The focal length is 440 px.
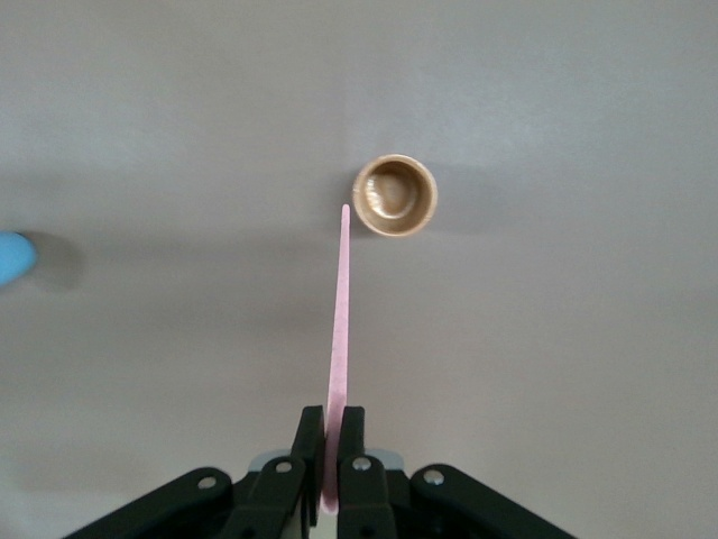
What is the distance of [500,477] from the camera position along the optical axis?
628 mm

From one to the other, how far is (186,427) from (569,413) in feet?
1.80

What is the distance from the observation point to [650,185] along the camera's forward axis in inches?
20.65

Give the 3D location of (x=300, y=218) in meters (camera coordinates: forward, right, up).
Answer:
(0.559, -0.079, 0.068)

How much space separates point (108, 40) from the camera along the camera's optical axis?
1.715 ft

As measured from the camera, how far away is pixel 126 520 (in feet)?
0.31

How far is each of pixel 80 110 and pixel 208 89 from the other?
16.9cm

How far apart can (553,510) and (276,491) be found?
680 millimetres

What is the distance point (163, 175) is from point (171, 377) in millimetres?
284

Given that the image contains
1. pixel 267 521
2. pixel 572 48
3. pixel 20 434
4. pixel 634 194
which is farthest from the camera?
pixel 20 434

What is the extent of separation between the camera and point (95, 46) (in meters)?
0.53

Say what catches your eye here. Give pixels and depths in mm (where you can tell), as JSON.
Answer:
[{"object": "pale pink chopstick", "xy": [338, 316]}, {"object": "orange-brown cup", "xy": [395, 197], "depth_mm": 534}]

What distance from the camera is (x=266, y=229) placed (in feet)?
1.85

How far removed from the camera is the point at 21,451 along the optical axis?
26.13 inches

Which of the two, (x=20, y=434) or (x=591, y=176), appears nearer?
(x=591, y=176)

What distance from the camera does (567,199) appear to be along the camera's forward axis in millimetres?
534

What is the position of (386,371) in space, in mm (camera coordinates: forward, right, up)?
(600, 34, -138)
